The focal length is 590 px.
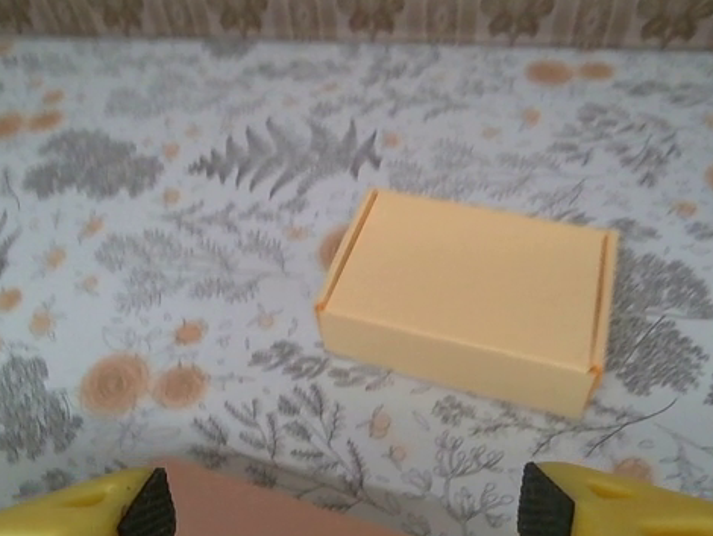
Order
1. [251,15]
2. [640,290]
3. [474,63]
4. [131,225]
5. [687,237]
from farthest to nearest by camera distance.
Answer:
[251,15] → [474,63] → [131,225] → [687,237] → [640,290]

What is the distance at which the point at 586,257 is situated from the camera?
33.8 cm

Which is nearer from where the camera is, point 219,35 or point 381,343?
point 381,343

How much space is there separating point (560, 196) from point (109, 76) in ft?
1.441

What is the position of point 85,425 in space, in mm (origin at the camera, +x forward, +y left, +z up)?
(334, 156, -91)

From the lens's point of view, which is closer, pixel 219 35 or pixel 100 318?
pixel 100 318

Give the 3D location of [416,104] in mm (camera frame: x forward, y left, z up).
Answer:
(512, -51, 141)

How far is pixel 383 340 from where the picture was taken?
1.073 ft

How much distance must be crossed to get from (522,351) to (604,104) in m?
0.292

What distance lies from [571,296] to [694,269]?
11.6 cm

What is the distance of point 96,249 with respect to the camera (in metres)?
0.424

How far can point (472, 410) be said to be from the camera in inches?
12.87

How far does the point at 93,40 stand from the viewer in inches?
24.67

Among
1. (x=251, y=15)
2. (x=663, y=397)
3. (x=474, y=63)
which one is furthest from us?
(x=251, y=15)

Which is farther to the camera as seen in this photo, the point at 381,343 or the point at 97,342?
the point at 97,342

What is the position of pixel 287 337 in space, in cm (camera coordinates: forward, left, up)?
(36.6, 4.3, -4.3)

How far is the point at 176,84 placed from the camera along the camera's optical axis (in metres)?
0.559

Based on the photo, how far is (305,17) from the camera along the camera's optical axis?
61.1 centimetres

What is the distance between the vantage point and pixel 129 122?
0.523 metres

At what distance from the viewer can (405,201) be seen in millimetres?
377

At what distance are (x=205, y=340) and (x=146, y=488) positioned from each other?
294 mm

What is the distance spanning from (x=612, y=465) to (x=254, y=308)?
8.81 inches

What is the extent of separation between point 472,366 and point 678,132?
29.0 centimetres
